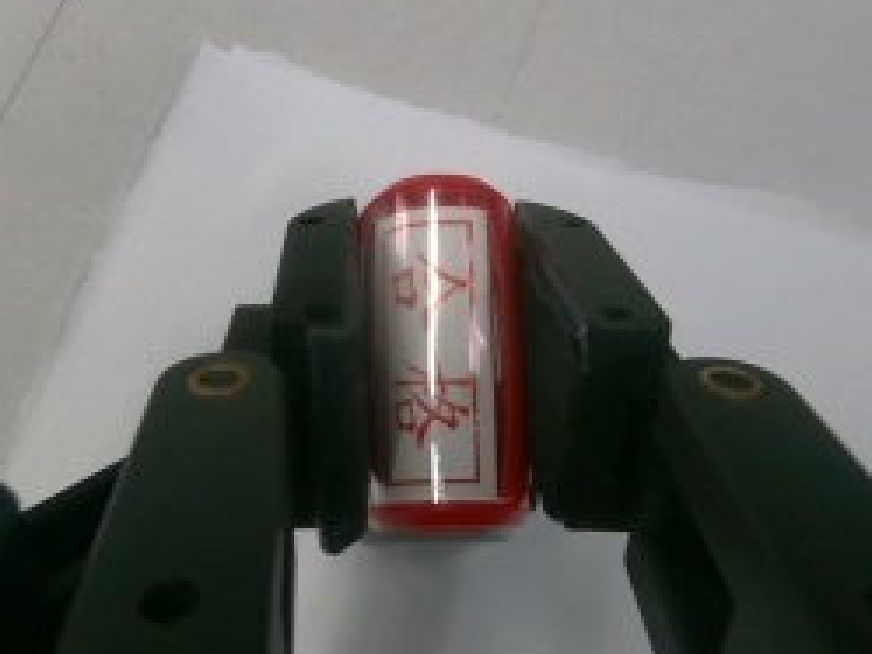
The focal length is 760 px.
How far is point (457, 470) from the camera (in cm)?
9.8
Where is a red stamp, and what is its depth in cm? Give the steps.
Position in the image: (439, 358)
Edges: (438, 176), (447, 532)
Size in pixels = sqrt((447 - 438)**2 + (532 - 176)**2) = 356 px
Real size ~ 4.9 cm
Distance from the camera = focal length * real size / size in pixels = 760 * 4.9 / 356 = 10.5 cm
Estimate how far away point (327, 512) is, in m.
0.091
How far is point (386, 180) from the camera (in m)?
0.141
